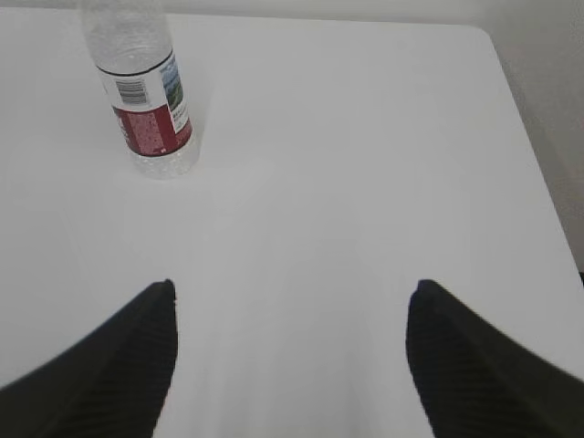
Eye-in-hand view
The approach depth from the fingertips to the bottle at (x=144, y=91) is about 26.8 centimeters.
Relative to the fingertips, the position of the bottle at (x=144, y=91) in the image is higher.
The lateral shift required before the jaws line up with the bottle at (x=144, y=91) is 11.1 centimeters to the left.
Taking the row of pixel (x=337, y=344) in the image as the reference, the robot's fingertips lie above it.
